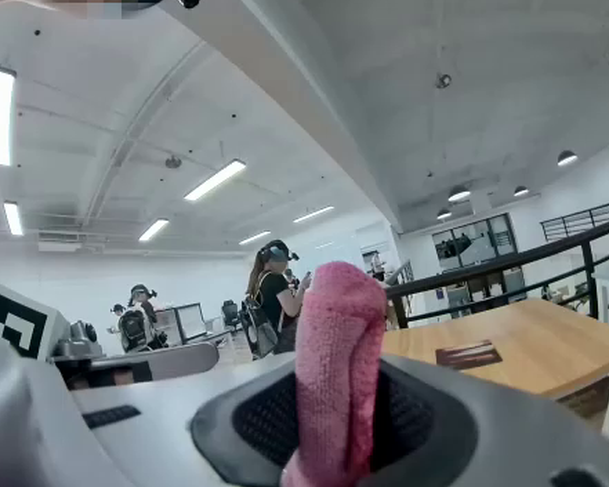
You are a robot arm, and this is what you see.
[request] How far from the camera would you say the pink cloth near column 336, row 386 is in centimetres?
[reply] 7 cm
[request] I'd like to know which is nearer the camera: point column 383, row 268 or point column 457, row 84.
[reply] point column 457, row 84
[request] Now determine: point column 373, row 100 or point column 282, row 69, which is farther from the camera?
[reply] point column 373, row 100
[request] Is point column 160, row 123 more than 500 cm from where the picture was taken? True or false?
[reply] false
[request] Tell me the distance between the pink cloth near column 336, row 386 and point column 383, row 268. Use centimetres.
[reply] 583 cm
